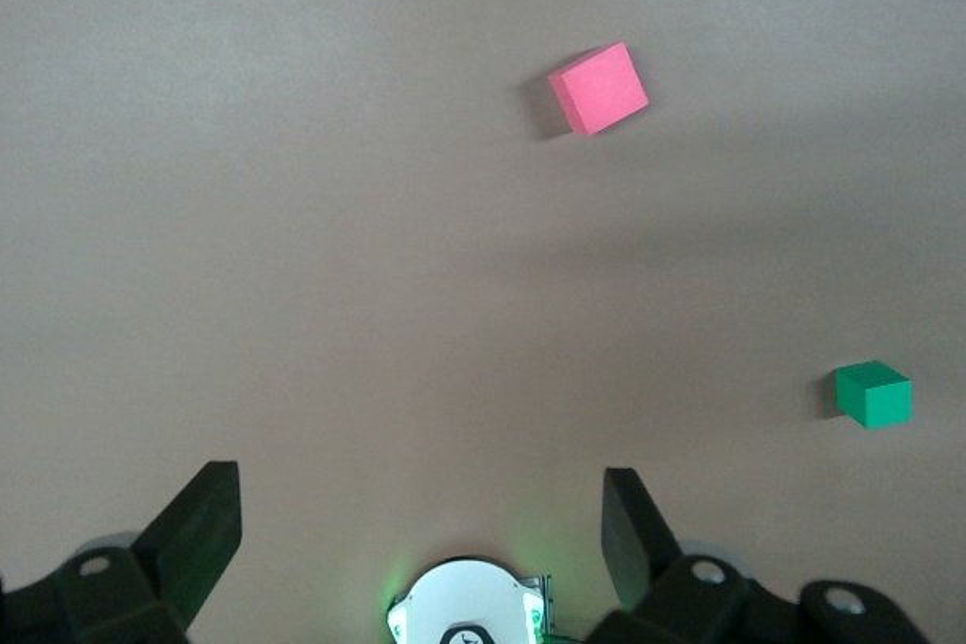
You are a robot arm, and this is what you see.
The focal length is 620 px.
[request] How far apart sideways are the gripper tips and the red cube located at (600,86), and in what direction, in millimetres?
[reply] Right 130 mm.
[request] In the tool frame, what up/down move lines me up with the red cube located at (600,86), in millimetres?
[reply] Up 186 mm.
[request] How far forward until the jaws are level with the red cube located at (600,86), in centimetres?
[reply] 39 cm.
